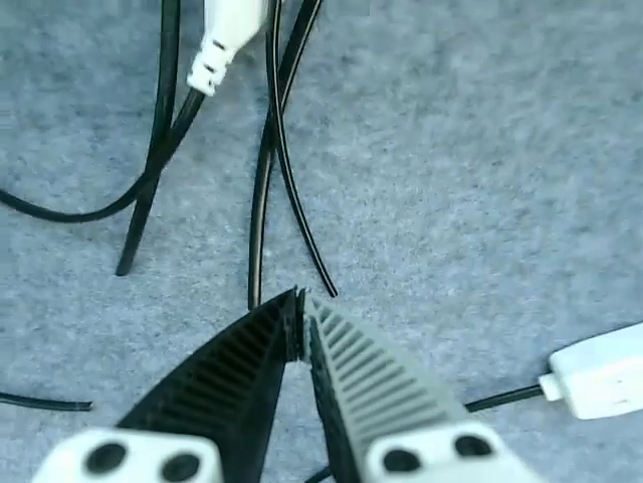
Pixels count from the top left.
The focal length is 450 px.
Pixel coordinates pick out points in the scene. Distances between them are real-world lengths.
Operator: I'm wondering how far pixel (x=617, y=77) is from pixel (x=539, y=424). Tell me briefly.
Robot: It's about 153 millimetres.
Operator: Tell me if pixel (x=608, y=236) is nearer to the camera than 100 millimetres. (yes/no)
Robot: No.
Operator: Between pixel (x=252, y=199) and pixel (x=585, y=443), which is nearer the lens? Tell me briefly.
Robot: Pixel (x=252, y=199), I think.
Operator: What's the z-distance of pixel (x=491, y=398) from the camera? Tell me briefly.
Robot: 210 millimetres.
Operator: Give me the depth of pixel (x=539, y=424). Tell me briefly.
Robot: The depth is 214 millimetres.
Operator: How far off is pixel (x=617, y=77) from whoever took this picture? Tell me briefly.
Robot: Around 159 millimetres.
